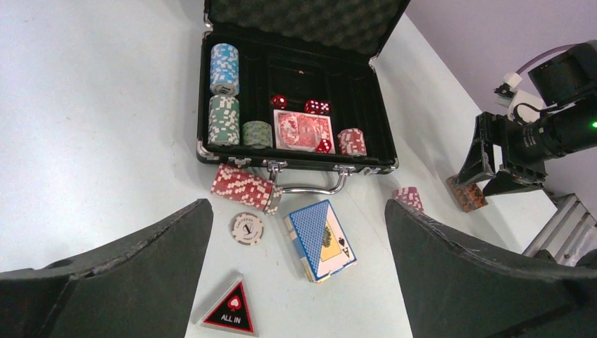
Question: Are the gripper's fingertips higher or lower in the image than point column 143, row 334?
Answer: higher

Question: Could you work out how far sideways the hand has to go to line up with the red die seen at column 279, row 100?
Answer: 1.1 inches to the left

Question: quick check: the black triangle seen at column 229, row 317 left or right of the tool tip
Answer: left

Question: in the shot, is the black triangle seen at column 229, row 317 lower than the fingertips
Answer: yes

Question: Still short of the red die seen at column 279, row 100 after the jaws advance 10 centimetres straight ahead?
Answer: yes

